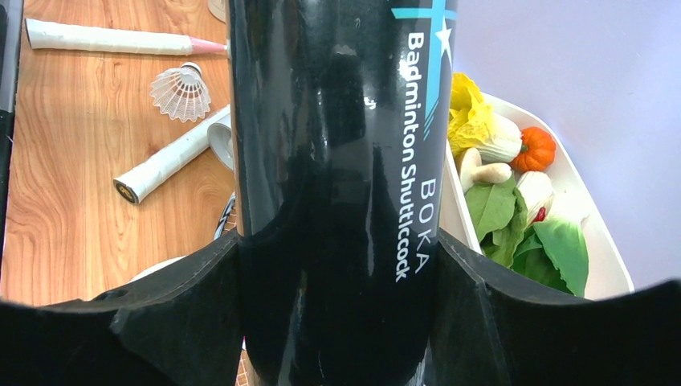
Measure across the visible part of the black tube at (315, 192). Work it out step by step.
Real size ≈ 5.8 cm
Edge pixels: (238, 192), (439, 192)
Apparent size = 439 − 238 = 201 px
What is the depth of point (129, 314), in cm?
6.2
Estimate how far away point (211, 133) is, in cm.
37.1
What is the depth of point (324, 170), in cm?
8.4
